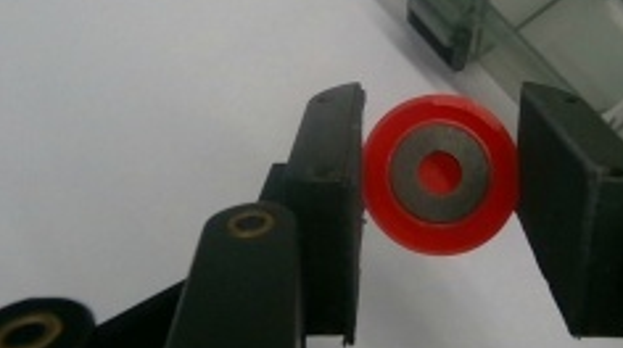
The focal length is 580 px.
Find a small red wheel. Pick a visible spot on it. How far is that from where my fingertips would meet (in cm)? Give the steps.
Where the fingertips would meet: pixel (432, 141), depth ≈ 11.2 cm
Small red wheel: pixel (439, 151), depth ≈ 9.2 cm
Forward = object depth - fingertip depth = 9.2 - 11.2 = -2.0 cm
Right of the fingertips ≈ 0.0 cm
Down from the fingertips ≈ 0.1 cm
Straight-line distance = √(forward² + right² + down²) = √((-2.0)² + 0.0² + 0.1²) = 2.0 cm
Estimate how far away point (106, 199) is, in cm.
19.0
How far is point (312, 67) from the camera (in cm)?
20.3
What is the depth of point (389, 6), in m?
0.211
